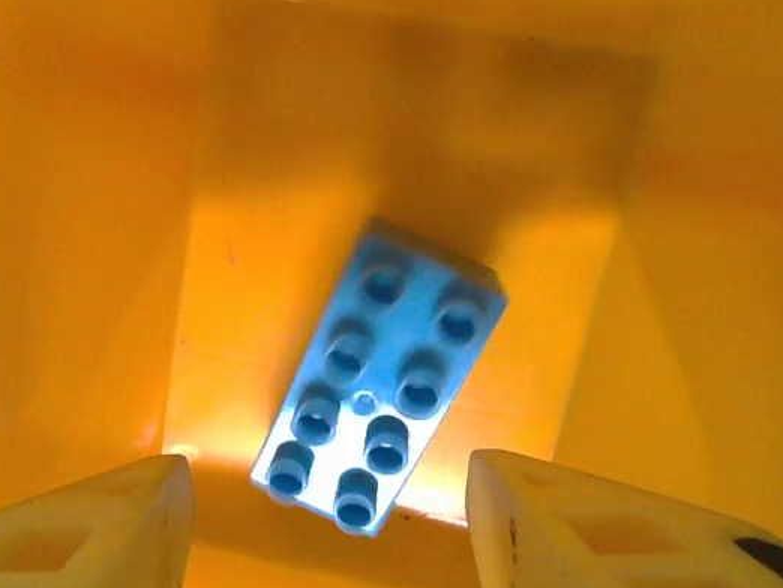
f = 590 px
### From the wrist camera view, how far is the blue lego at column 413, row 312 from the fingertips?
Something like 3.9cm.

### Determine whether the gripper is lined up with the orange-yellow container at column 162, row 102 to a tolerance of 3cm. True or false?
false

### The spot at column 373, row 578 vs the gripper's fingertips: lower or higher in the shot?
In the shot, the spot at column 373, row 578 appears lower than the gripper's fingertips.

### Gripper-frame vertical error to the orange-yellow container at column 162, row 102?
Go 5.0cm up.

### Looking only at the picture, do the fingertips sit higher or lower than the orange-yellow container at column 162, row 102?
In the picture, the fingertips appear lower than the orange-yellow container at column 162, row 102.

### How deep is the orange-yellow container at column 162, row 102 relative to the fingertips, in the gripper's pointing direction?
Still 5.0cm.

